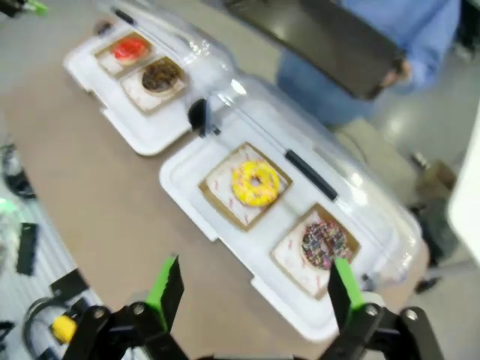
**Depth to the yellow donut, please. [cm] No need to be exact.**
51 centimeters

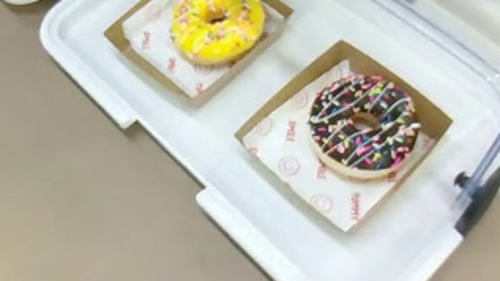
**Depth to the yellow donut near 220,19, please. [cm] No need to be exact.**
55 centimeters

